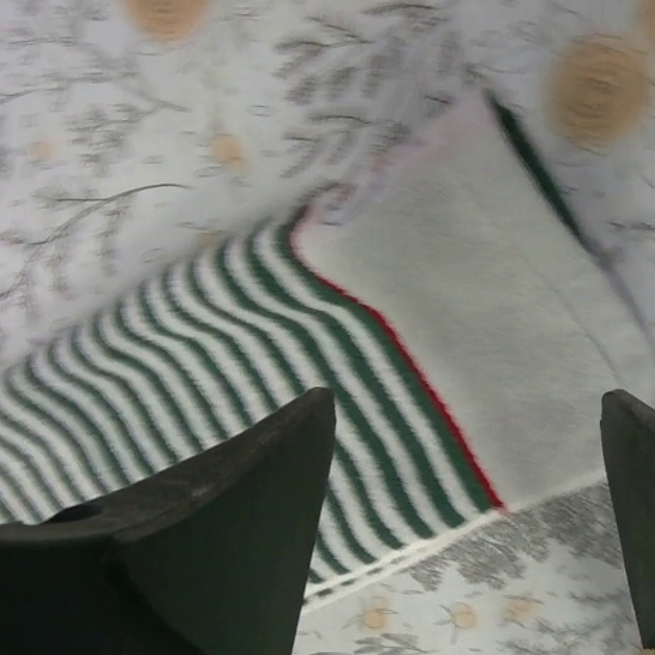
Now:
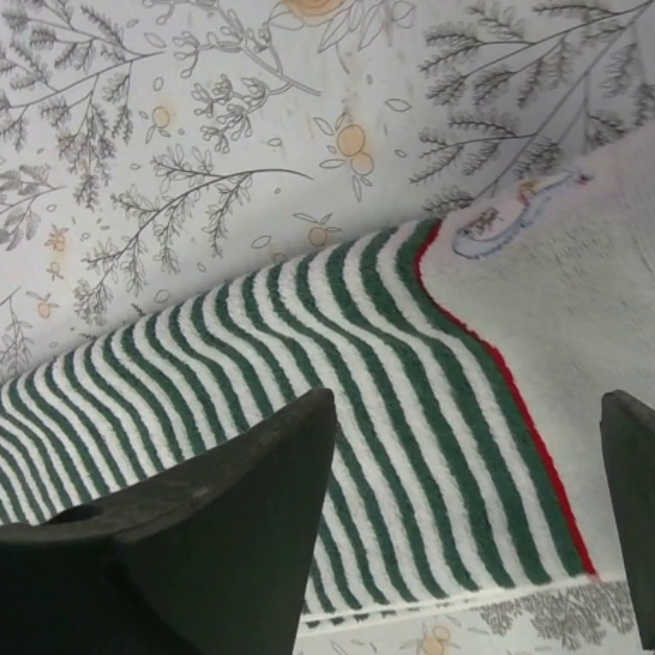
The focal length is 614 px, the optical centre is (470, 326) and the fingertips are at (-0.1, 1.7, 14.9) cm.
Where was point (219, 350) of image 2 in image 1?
[122, 364]
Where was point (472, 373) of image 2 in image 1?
[361, 339]
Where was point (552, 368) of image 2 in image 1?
[428, 319]
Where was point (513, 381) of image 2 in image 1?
[397, 339]
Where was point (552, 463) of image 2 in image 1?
[445, 409]
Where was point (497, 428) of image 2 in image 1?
[393, 387]
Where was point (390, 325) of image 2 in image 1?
[279, 305]
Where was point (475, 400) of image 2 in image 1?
[368, 364]
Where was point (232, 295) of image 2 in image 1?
[127, 305]
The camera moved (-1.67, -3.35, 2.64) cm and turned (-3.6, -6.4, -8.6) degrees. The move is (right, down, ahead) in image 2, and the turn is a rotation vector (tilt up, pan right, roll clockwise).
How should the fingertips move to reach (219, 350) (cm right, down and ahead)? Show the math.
Same point in image 1: (122, 364)
Lens distortion: small
Corrected for the turn = (122, 364) rotated by (3.6, 6.4, 8.6) degrees = (208, 280)
Parallax in y = 280 - 350 = -70 px
Pixels from centre = 280 - 326 = -46 px
Depth = (focal length * move down - pixels from centre * move ahead) / parallax = (614 * (-3.35) - (-46) * 2.64) / (-70) = (-2056.9 - (-121.44)) / (-70) = -1935.46 / (-70) = 27.6 cm
Right of the camera = (x - centre x) * depth / focal length = (219 - 470) * 27.6 / 614 = -11.3 cm
Down from the camera = (y - centre y) * depth / focal length = (350 - 326) * 27.6 / 614 = 1.1 cm
Offset = (right, down, depth) - fingertips = (-11.3, 1.1, 27.6) - (-0.1, 1.7, 14.9) = (-11.2, -0.6, 12.7) cm
Between the fingers? no
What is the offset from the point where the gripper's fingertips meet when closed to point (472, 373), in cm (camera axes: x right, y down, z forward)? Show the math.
Same point in image 1: (361, 339)
Lens distortion: small
Corrected for the turn = (361, 339) rotated by (3.6, 6.4, 8.6) degrees = (432, 289)
Parallax in y = 289 - 373 = -84 px
Pixels from centre = 289 - 326 = -37 px
Depth = (focal length * move down - pixels from centre * move ahead) / parallax = (614 * (-3.35) - (-37) * 2.64) / (-84) = (-2056.9 - (-97.68)) / (-84) = -1959.22 / (-84) = 23.3 cm
Right of the camera = (x - centre x) * depth / focal length = (472 - 470) * 23.3 / 614 = 0.1 cm
Down from the camera = (y - centre y) * depth / focal length = (373 - 326) * 23.3 / 614 = 1.8 cm
Offset = (right, down, depth) - fingertips = (0.1, 1.8, 23.3) - (-0.1, 1.7, 14.9) = (0.2, 0.1, 8.4) cm
Between the fingers? no
